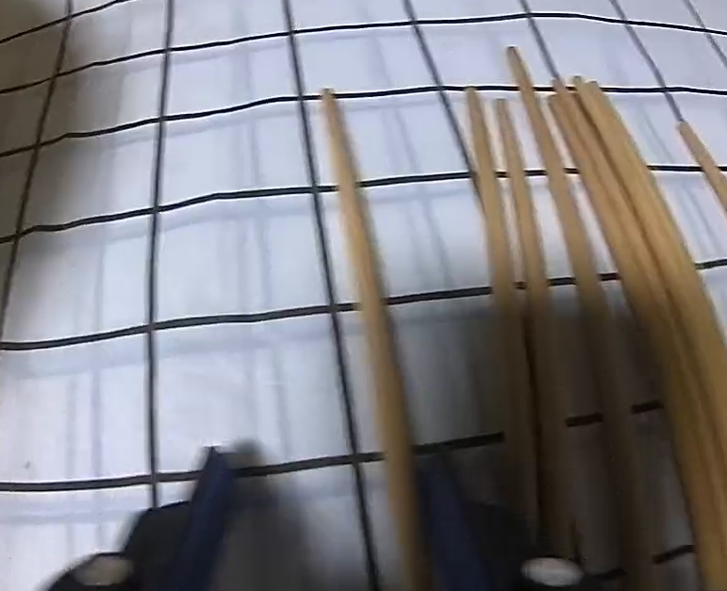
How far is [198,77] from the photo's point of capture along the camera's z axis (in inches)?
7.38

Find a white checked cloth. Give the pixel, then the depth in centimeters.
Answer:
(187, 250), 15.2 centimeters

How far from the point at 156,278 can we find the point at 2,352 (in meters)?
0.05

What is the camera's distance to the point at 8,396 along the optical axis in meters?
0.13

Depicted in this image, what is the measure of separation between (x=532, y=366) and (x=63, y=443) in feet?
0.39

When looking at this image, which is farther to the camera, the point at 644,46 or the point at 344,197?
the point at 644,46

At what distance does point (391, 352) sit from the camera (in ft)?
0.46

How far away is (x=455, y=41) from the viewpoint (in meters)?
0.20

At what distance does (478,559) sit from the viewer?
0.08 meters

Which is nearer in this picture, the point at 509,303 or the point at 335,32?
the point at 509,303

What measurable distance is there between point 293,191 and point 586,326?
8.9 cm

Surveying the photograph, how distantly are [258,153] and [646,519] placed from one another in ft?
0.49

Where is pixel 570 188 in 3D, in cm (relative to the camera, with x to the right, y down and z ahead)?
(6.3, -3.3, 16.7)

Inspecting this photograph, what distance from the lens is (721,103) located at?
0.638 feet

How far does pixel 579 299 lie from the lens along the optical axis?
14.9 centimetres

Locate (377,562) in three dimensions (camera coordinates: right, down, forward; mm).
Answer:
(4, 58, 117)

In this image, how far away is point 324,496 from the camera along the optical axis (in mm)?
123

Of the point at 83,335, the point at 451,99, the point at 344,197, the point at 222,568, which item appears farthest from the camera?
the point at 451,99
